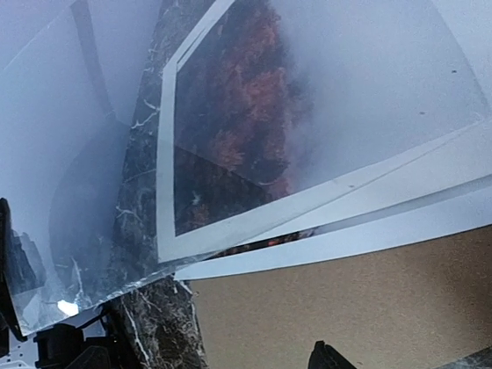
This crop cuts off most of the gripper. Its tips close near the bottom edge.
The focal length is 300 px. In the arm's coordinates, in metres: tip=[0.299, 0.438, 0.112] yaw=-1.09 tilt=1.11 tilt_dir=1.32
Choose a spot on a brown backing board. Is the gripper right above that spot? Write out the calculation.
Brown backing board: at (404, 311)
Going straight down, the gripper lands at: (355, 322)
Error right in the picture ≈ 0.030 m
Error up in the picture ≈ 0.008 m
Picture right, in the arm's axes = (cos(yaw), sin(yaw)) = (cos(-1.09), sin(-1.09)) = (0.462, -0.887)
Picture up, in the arm's axes = (-sin(yaw), cos(yaw)) = (0.887, 0.462)
Move = error right × picture right + error up × picture up = 0.030 × (0.462, -0.887) + 0.008 × (0.887, 0.462) = (0.021, -0.023) m
Goal = tip + move = (0.299, 0.438) + (0.021, -0.023) = (0.320, 0.415) m
Length of the move = √(0.021² + (-0.023)²) = 0.031 m
Lined up (within 0.02 m)? 0.031 ≥ 0.02, so no
